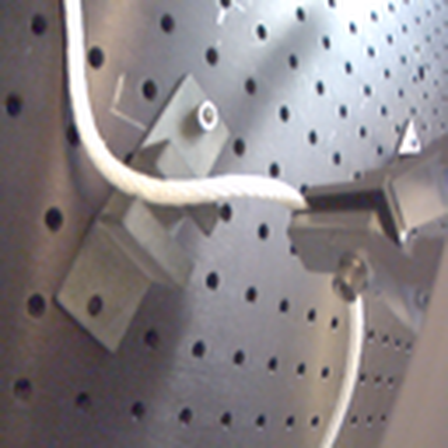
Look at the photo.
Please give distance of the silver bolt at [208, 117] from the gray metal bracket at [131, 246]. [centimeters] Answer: 5.8
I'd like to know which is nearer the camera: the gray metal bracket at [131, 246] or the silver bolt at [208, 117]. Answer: gray metal bracket
